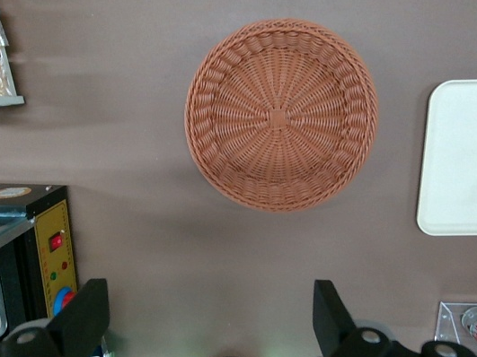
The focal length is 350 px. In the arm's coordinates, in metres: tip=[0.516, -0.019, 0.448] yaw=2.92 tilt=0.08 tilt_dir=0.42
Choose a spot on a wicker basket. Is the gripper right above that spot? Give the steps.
Wicker basket: at (281, 115)
Where the gripper would land: (247, 149)
Error right in the image ≈ 0.056 m
Error up in the image ≈ 0.057 m
Image right, in the arm's axes = (cos(yaw), sin(yaw)) = (cos(2.92), sin(2.92)) = (-0.976, 0.220)
Image up, in the arm's axes = (-sin(yaw), cos(yaw)) = (-0.220, -0.976)
Move = error right × image right + error up × image up = 0.056 × (-0.976, 0.220) + 0.057 × (-0.220, -0.976) = (-0.067, -0.043) m
Goal = tip + move = (0.516, -0.019) + (-0.067, -0.043) = (0.449, -0.062) m
Length of the move = √((-0.067)² + (-0.043)²) = 0.080 m
Lined up (within 0.02 m)? 0.080 ≥ 0.02, so no
